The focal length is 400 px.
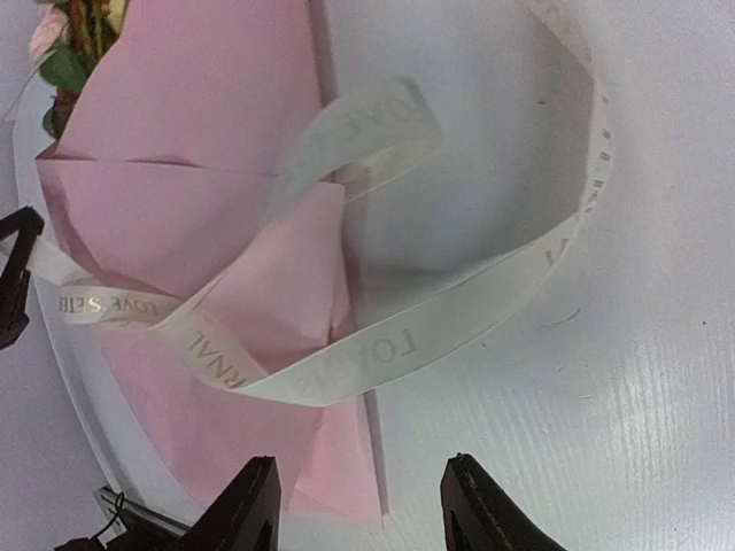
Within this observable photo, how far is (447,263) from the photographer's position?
0.145 metres

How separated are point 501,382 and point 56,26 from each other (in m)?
0.348

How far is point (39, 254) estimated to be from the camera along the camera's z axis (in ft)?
0.641

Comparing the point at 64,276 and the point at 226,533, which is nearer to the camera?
the point at 226,533

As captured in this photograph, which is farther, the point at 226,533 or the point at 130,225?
the point at 130,225

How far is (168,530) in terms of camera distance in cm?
39.0

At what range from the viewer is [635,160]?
0.102 metres

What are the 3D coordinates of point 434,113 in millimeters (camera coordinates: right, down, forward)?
(28, -60, 135)

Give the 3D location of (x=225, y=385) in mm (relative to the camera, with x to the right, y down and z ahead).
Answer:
(-60, 49, 167)

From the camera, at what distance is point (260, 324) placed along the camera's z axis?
0.161 m

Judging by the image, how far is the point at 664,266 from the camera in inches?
4.06

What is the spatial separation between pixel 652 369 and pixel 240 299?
16.2cm

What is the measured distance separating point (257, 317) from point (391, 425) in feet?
0.257

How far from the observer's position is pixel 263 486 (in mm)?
83

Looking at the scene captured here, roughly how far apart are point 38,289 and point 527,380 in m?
0.737

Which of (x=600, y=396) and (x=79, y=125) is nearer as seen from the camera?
(x=600, y=396)

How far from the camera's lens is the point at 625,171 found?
0.343ft
